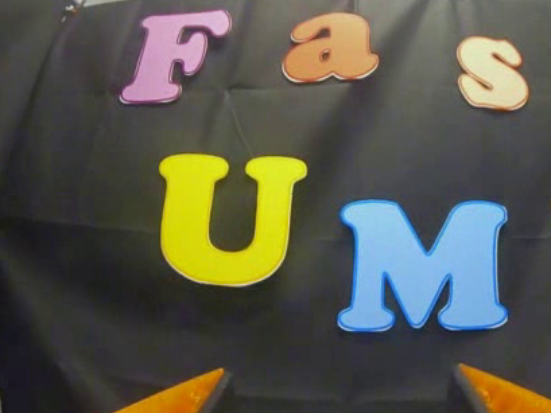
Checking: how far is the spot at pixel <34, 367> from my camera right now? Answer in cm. 92.2 centimetres
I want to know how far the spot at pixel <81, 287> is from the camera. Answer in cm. 95.9 centimetres
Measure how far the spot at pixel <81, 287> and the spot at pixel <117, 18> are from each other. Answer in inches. 35.9 inches
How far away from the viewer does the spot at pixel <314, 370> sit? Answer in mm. 827 millimetres
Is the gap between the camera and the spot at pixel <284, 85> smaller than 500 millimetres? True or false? False
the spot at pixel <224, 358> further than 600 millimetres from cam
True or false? True
